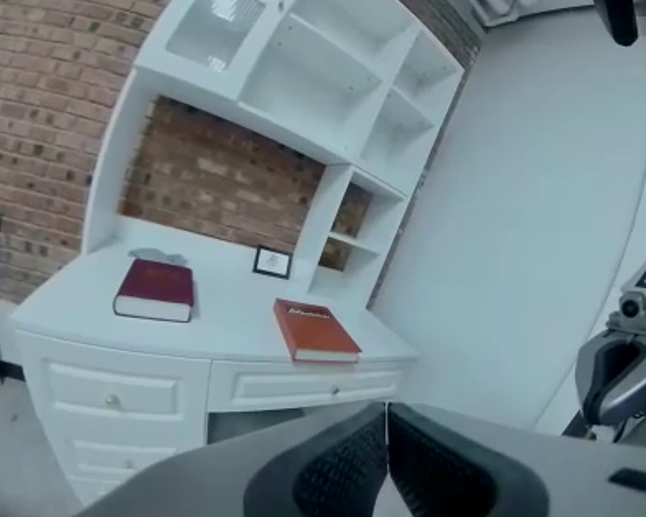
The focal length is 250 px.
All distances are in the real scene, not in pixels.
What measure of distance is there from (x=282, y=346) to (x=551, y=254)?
955 millimetres

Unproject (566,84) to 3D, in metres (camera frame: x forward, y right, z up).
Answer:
(0.683, 1.029, 0.852)

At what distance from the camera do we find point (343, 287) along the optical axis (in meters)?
1.17

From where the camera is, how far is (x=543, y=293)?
0.67 m

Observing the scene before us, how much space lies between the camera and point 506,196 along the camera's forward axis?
88.6 cm

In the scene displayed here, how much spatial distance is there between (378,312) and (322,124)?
3.386 feet

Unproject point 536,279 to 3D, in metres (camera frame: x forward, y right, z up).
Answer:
(0.709, 0.781, -0.062)

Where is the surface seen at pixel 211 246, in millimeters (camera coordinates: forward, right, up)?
(960, -426, 51)

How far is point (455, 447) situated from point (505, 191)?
117.9cm

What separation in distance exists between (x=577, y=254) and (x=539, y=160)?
1.468 ft

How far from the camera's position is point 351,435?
0.245 feet

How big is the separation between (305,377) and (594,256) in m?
1.00

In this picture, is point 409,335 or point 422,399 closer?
point 422,399

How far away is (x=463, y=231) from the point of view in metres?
1.05

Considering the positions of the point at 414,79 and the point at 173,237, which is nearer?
the point at 173,237

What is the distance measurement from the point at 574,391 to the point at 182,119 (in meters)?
1.68

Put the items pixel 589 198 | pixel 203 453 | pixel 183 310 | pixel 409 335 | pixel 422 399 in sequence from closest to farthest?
pixel 203 453, pixel 183 310, pixel 589 198, pixel 422 399, pixel 409 335

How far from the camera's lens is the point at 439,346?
102.1 centimetres

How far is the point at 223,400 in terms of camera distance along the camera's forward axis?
498mm

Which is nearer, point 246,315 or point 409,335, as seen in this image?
point 246,315

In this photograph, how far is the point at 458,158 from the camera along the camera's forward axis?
1.16 meters

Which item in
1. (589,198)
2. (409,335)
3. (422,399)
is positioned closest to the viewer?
(589,198)

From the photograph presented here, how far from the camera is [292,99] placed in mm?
913
